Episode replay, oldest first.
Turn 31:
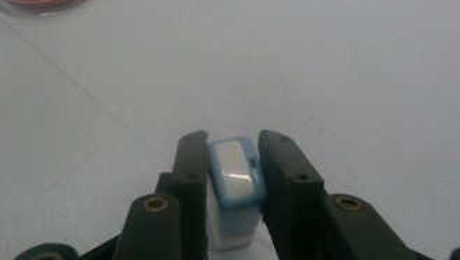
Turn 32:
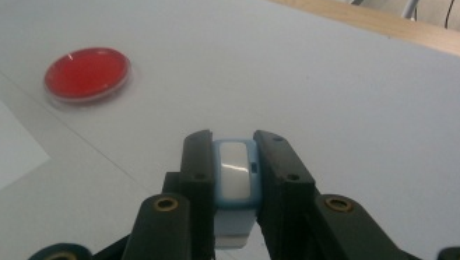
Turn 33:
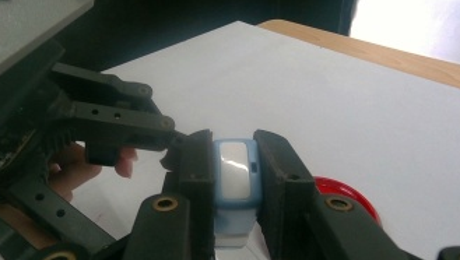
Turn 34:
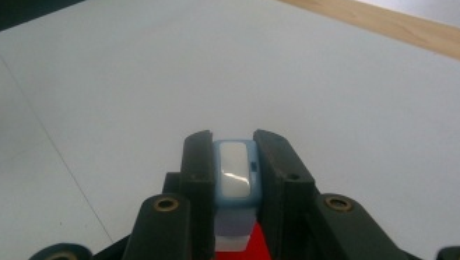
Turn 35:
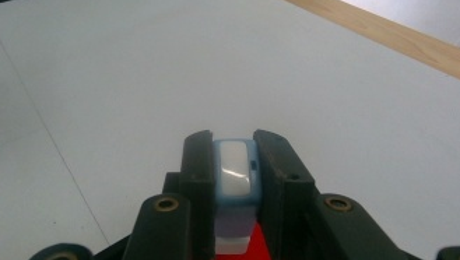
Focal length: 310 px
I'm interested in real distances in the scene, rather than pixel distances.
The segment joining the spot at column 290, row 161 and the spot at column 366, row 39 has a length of 277 millimeters.
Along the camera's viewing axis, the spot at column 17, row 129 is 211 millimeters out.
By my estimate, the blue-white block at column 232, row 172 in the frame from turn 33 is 91 millimeters from the camera.
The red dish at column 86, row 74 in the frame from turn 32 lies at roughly 272 millimeters from the camera.
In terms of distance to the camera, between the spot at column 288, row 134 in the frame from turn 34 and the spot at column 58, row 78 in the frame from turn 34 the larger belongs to the spot at column 58, row 78 in the frame from turn 34.
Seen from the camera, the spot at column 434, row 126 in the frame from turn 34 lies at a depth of 219 millimeters.
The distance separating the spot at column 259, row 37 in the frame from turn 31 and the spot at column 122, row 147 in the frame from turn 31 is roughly 119 millimeters.
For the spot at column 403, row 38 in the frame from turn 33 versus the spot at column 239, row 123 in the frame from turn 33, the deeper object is the spot at column 403, row 38 in the frame from turn 33.
